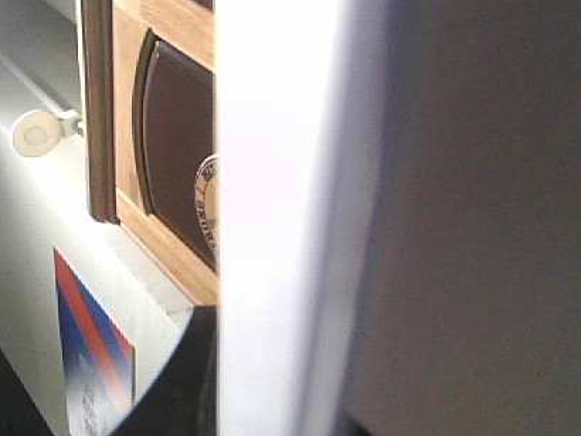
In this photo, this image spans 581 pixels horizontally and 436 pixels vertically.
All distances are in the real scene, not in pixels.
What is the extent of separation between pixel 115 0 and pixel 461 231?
0.725 m

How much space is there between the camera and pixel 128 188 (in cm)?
102.8

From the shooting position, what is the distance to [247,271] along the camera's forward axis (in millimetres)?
77

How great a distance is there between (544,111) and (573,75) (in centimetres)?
2.1

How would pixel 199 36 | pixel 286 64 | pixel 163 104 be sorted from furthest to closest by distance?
pixel 163 104 → pixel 199 36 → pixel 286 64

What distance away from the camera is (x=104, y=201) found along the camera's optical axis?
3.570 ft

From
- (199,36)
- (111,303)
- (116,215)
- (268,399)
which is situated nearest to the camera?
(268,399)

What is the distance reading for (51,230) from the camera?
4.631 feet

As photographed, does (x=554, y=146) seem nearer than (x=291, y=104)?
No

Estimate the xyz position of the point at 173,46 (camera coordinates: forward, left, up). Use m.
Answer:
(0.807, 0.136, 0.203)

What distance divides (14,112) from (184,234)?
874 mm

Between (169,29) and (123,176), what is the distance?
0.295m

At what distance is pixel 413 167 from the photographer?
0.987 feet

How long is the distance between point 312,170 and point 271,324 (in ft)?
0.078

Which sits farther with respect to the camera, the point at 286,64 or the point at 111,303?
the point at 111,303

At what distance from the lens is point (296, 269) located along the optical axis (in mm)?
68

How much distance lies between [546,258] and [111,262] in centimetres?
99.2

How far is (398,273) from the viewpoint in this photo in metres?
0.326

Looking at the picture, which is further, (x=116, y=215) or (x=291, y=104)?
(x=116, y=215)

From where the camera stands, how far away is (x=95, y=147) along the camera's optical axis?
103.8cm

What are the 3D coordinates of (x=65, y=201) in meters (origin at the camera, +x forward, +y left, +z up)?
(1.290, 0.421, 0.030)

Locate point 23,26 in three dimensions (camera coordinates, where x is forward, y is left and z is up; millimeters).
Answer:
(1985, 784, 566)

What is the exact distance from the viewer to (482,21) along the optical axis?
30.2cm
